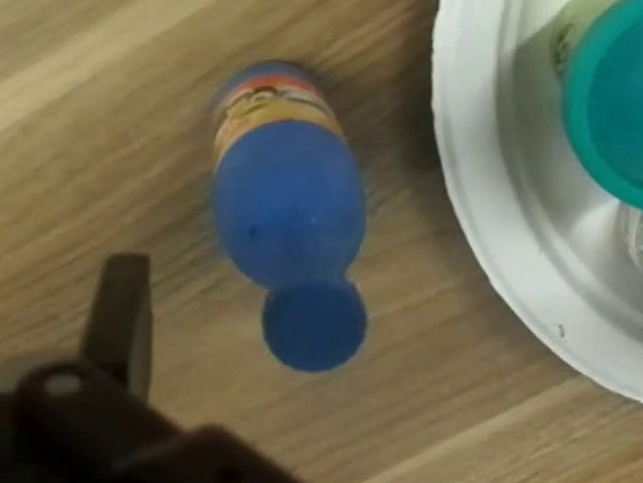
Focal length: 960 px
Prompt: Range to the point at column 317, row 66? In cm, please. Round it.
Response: 25 cm

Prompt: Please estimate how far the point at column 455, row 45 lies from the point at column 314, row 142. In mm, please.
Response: 57 mm

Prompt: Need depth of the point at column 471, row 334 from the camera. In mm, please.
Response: 292 mm

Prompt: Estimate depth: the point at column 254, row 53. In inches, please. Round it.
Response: 10 in

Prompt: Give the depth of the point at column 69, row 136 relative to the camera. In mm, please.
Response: 253 mm

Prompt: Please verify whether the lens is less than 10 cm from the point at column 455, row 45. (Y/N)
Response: N

